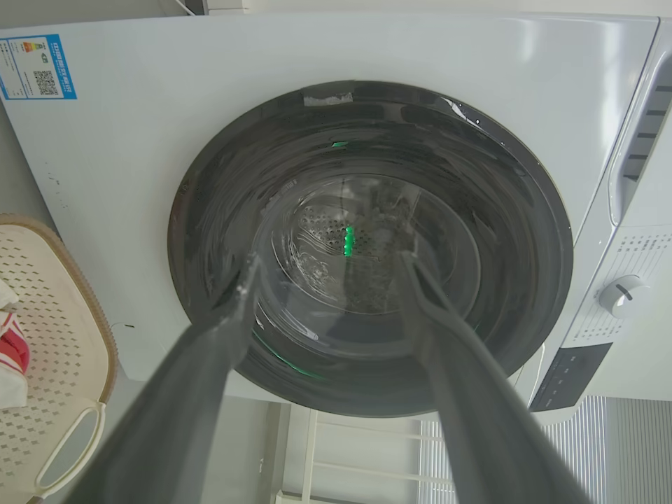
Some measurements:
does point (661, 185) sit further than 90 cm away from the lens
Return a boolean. False
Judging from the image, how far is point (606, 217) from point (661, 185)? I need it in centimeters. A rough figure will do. About 6 cm, straight-line.
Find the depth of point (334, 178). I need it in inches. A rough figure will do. Maybe 16 in.
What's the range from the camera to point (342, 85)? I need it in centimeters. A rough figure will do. Around 32 cm.
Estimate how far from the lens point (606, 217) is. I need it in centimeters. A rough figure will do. It's about 40 cm away.
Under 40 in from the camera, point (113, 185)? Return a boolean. True
